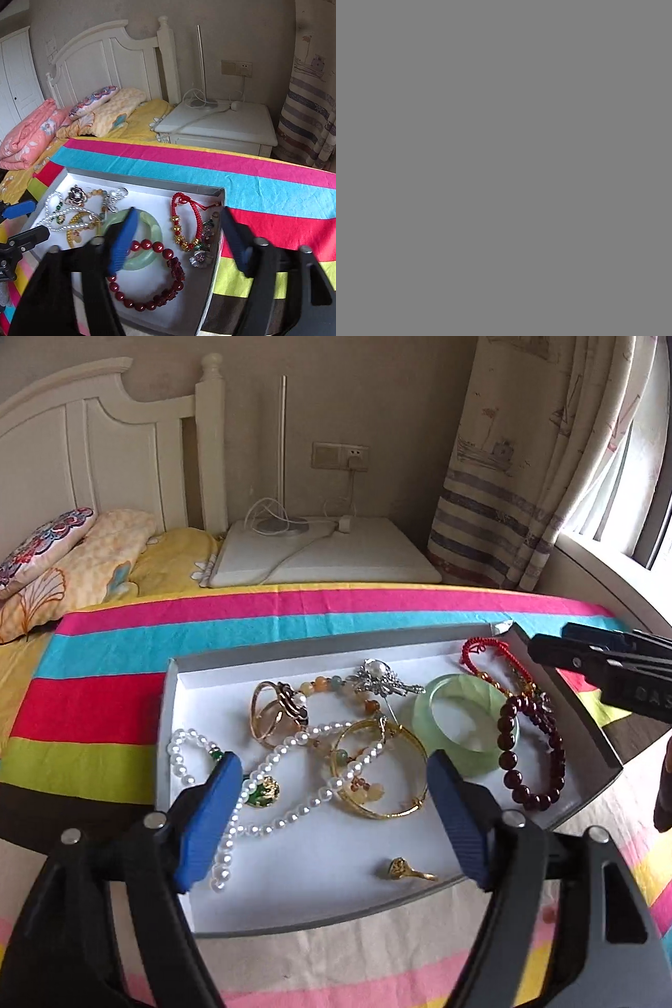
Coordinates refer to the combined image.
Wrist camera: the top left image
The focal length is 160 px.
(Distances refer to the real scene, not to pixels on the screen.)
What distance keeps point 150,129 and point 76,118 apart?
1.778ft

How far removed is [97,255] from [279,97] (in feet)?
3.335

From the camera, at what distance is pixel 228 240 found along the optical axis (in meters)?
0.086

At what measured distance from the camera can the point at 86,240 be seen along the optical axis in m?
0.184

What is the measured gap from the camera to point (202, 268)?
0.138 metres

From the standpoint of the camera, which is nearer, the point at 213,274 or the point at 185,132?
the point at 213,274

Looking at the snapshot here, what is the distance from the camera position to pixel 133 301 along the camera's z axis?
0.117 meters

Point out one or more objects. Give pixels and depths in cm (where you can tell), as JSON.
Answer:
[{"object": "striped bedspread", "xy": [294, 186], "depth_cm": 18.8}, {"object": "red cord bracelet", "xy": [191, 220]}]

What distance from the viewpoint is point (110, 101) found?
2.869 ft

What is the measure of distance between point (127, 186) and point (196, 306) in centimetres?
18.5

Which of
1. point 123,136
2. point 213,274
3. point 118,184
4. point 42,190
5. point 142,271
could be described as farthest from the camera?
point 123,136

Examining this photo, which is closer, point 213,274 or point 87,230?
point 213,274

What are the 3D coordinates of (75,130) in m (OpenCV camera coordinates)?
(-0.564, -0.226, 0.833)

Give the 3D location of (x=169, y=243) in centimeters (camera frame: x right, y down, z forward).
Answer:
(0.0, 8.6, 16.9)

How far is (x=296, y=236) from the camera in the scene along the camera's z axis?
0.444 ft

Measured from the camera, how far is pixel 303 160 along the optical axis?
48.9 cm

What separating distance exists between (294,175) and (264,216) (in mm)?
104

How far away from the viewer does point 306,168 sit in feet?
0.673
